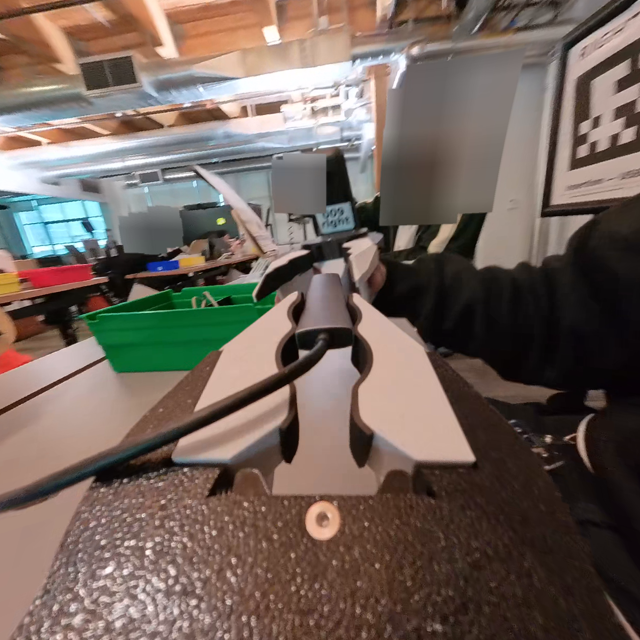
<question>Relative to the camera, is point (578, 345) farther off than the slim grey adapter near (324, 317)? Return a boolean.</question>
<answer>true</answer>
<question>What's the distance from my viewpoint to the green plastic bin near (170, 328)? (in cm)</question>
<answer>42.0 centimeters</answer>
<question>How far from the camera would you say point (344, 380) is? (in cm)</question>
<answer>36.7 centimeters</answer>
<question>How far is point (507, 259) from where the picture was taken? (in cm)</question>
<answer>377.7 centimeters</answer>
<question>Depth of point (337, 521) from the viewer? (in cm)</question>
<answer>5.0 centimeters</answer>
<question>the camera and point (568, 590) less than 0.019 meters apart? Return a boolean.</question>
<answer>false</answer>
